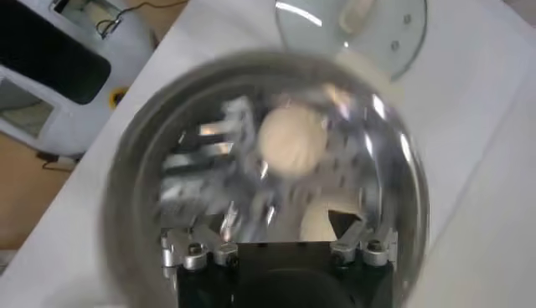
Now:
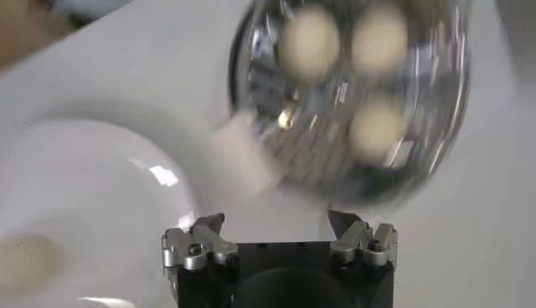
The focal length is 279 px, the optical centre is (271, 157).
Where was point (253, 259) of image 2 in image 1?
on the gripper
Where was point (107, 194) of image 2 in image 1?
out of view
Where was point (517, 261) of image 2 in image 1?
out of view
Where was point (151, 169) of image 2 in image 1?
out of view
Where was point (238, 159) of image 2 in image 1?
hidden
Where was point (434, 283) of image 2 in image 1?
out of view
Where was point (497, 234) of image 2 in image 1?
out of view
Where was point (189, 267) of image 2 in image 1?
on the gripper
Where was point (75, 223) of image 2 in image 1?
out of view
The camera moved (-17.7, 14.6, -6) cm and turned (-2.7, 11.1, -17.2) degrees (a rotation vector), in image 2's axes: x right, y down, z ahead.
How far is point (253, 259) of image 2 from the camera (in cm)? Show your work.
In image 1: it moves with the camera, so can't triangulate
Depth ≈ 15.0 cm
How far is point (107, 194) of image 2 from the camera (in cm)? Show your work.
In image 1: out of view, so can't triangulate
Depth ≈ 42.0 cm
